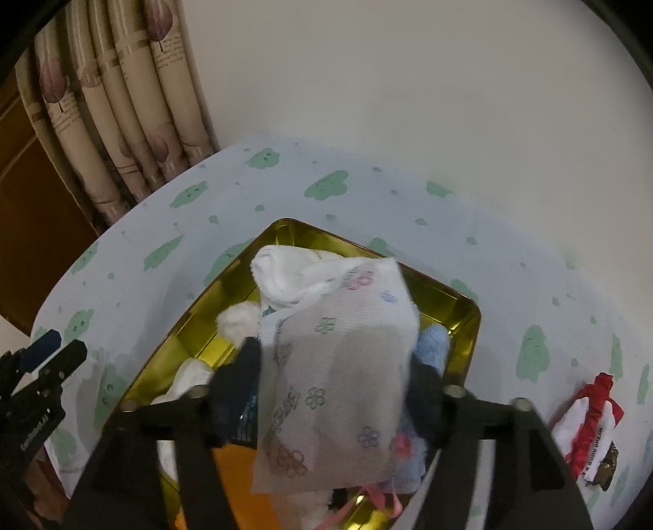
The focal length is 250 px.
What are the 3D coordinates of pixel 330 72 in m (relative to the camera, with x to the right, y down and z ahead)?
(0.008, -0.292, 0.271)

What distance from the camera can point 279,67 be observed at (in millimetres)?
307

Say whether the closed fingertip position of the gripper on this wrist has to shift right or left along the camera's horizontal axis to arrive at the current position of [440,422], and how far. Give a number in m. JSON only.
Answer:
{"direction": "right", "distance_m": 0.036}

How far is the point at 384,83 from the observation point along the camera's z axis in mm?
244

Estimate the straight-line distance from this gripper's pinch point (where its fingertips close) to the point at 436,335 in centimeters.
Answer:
7.2

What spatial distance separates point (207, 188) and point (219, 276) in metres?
0.225

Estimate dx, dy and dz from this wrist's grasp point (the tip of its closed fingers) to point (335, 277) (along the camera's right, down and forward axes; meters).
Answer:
(0.005, -0.036, 0.006)

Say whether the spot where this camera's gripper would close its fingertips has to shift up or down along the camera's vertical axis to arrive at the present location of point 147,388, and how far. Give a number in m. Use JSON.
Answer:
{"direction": "down", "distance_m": 0.041}

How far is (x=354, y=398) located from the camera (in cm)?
8.6

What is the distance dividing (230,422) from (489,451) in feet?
0.621

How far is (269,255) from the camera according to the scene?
0.145 m

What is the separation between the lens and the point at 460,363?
0.136 metres

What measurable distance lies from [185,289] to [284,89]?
1.184ft

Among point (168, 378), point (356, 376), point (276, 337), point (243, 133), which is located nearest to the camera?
point (356, 376)

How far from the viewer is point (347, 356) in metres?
0.097

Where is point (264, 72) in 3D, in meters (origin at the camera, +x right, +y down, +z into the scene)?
(-0.109, -0.366, 0.331)

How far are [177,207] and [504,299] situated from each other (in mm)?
417

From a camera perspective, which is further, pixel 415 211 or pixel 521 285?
pixel 415 211

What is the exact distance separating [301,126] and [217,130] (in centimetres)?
33.7

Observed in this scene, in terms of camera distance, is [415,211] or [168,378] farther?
[415,211]

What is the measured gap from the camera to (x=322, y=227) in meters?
0.265

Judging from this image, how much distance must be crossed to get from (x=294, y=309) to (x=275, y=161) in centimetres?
30.1

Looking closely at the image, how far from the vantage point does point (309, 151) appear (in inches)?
14.29

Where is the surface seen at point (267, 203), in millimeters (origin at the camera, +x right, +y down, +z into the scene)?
(-70, -89, 292)

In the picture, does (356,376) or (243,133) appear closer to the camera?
(356,376)

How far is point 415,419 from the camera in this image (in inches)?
2.99

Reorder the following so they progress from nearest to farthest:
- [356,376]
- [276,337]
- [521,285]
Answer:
[356,376] → [276,337] → [521,285]
